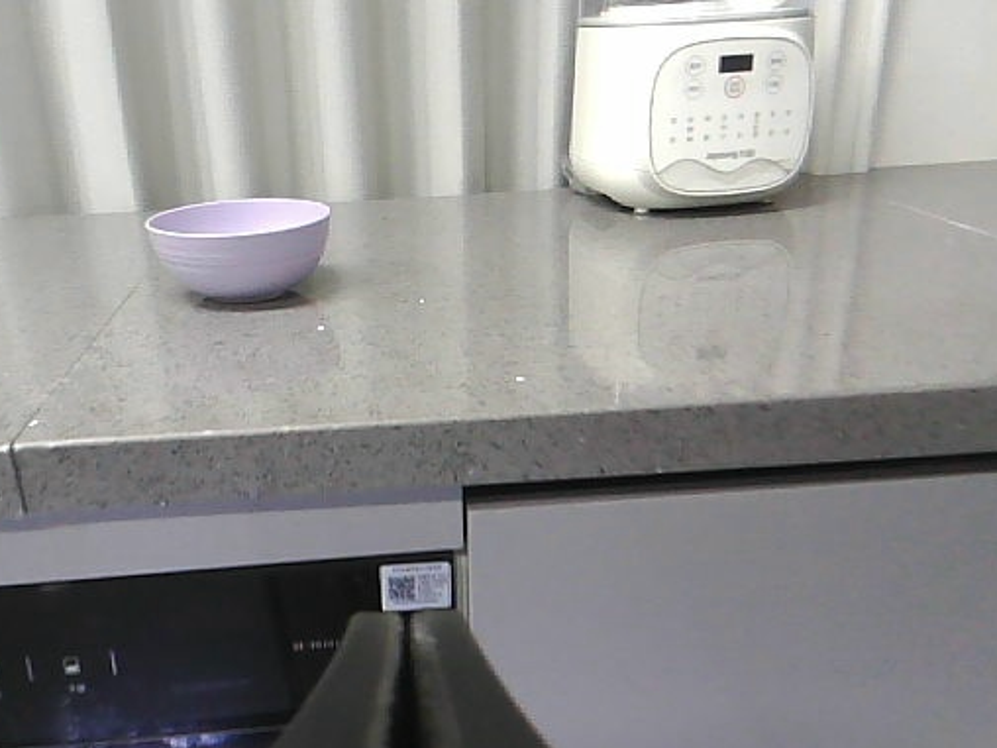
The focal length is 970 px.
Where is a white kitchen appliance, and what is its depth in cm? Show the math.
Position in the image: (691, 103)
Endpoints: (574, 106), (811, 106)
Size in the image = 811 − 574 = 237 px
Physical size ≈ 21.7 cm
Depth = focal length × physical size / size in the image = 970 × 21.7 / 237 = 88.8 cm
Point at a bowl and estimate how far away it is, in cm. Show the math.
Position in the image: (238, 250)
Endpoints: (156, 250), (322, 250)
Size in the image = 322 − 156 = 166 px
Physical size ≈ 11.5 cm
Depth = focal length × physical size / size in the image = 970 × 11.5 / 166 = 67.2 cm
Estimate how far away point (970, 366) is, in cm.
52.7
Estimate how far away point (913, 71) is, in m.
1.050
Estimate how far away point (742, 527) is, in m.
0.541
